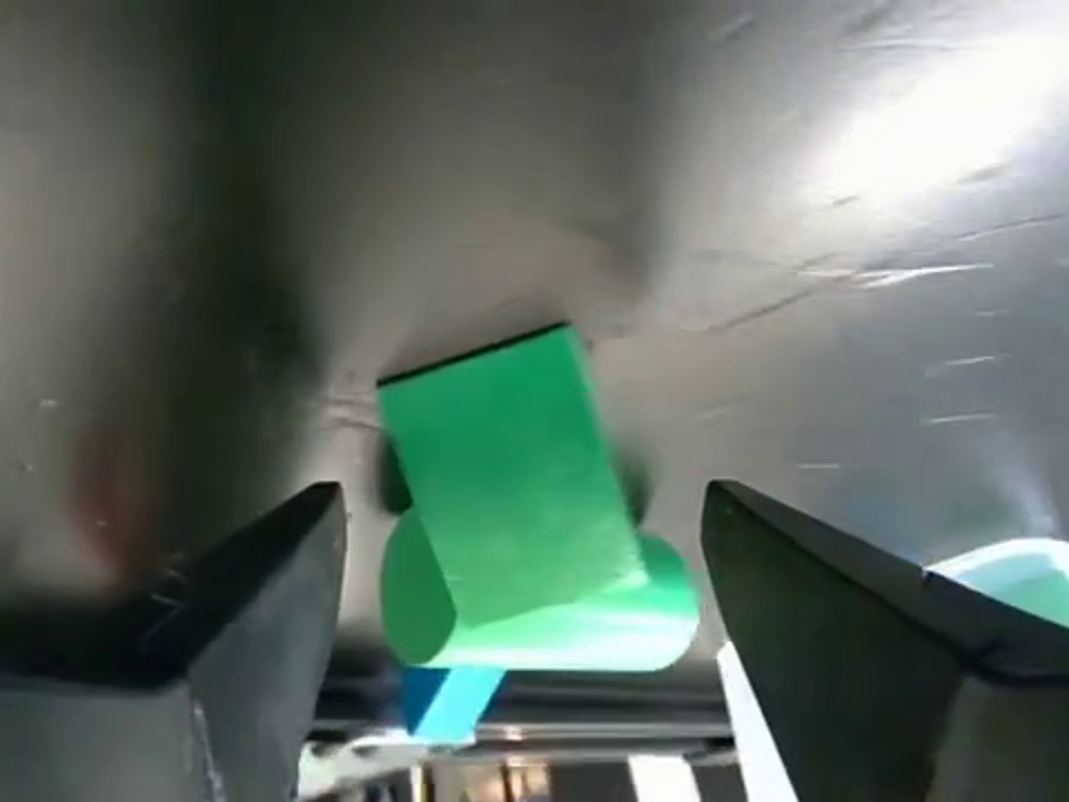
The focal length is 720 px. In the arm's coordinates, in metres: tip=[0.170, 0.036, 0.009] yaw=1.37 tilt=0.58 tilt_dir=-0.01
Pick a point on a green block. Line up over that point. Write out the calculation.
Green block: pixel (522, 524)
Spot straight below the gripper: (543, 519)
Offset right in the picture ≈ -0.003 m
Offset up in the picture ≈ 0.001 m
Picture right, in the arm's axes = (cos(yaw), sin(yaw)) = (cos(1.37), sin(1.37)) = (0.199, 0.980)
Picture up, in the arm's axes = (-sin(yaw), cos(yaw)) = (-0.980, 0.199)
Move = offset right × picture right + offset up × picture up = -0.003 × (0.199, 0.980) + 0.001 × (-0.980, 0.199) = (-0.002, -0.003) m
Goal = tip + move = (0.170, 0.036) + (-0.002, -0.003) = (0.168, 0.033) m
Length of the move = √((-0.002)² + (-0.003)²) = 0.004 m
Lined up before moving (within 0.02 m)? 0.004 < 0.02, so yes
